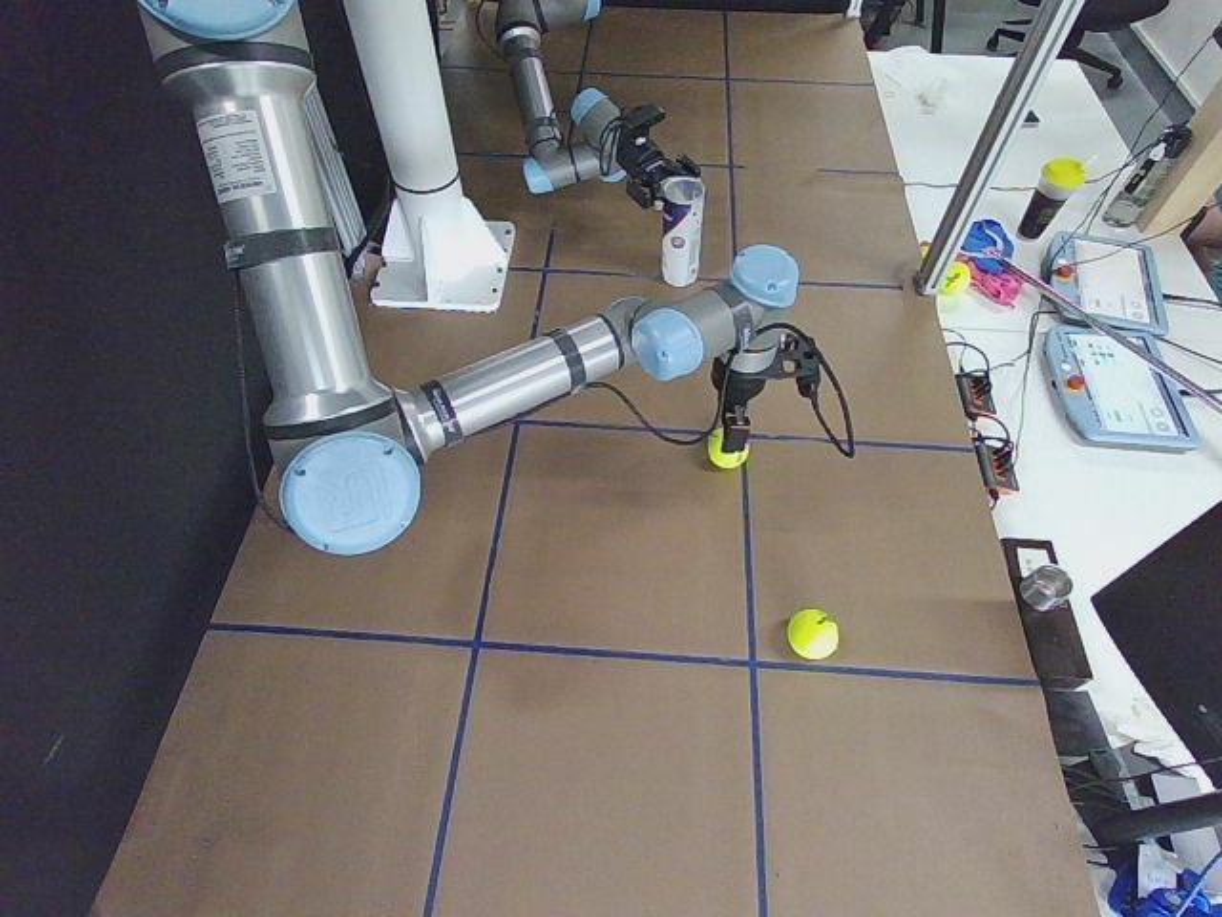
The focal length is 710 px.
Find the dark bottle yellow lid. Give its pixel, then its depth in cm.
(1058, 174), 156.0 cm
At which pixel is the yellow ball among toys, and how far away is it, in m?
(955, 279), 1.546 m
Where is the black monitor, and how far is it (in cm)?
(1159, 614), 89.7 cm
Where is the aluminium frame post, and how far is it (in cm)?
(1045, 52), 103.7 cm
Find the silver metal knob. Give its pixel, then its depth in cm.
(1043, 589), 107.9 cm
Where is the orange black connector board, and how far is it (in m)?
(993, 447), 1.294 m
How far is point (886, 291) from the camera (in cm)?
144.6
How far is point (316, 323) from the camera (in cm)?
60.0
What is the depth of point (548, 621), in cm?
104.0
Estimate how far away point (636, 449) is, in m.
1.22
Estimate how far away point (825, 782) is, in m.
0.92
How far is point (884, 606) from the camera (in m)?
1.06
